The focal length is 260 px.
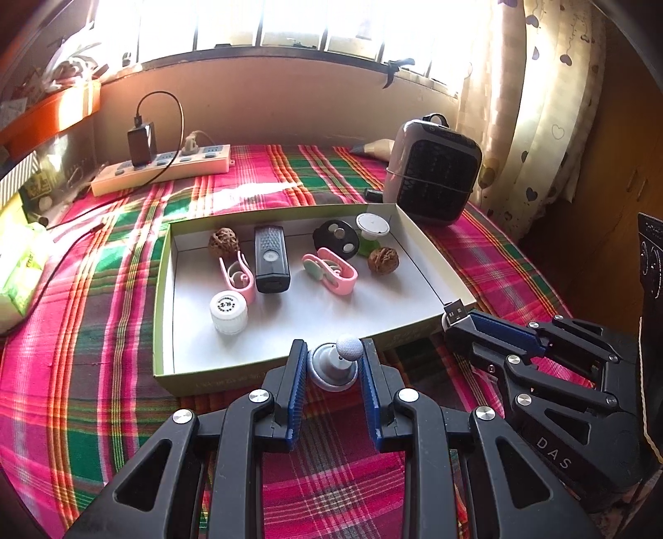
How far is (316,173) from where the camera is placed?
387mm

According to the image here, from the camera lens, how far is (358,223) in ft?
0.788

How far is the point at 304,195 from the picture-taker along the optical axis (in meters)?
0.323

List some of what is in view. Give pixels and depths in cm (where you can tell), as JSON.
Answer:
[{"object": "black remote", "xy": [269, 258], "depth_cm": 20.1}, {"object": "tissue pack", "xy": [16, 281]}, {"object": "white power strip", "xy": [200, 166], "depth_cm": 32.5}, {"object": "grey fan heater", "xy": [435, 170], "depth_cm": 26.9}, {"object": "green-and-white cap", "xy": [372, 231], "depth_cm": 23.5}, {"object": "curtain", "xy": [538, 104]}]

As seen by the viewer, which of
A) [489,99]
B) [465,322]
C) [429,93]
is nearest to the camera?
[465,322]

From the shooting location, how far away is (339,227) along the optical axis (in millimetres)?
246

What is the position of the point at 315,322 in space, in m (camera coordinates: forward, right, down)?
(0.196, -0.012, 0.031)

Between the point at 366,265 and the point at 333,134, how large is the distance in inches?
17.38

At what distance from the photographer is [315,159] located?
0.433 metres

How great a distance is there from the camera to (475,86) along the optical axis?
375 mm

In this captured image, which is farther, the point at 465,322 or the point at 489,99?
the point at 489,99

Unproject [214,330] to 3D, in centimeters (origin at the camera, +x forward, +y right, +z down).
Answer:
(17.3, -8.7, 3.6)

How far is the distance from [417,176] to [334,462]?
0.977 feet

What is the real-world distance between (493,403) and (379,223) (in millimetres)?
202

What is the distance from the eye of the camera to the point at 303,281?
221 millimetres

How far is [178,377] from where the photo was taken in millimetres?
115

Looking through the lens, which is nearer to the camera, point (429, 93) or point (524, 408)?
point (524, 408)

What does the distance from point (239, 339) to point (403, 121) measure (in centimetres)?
63.8
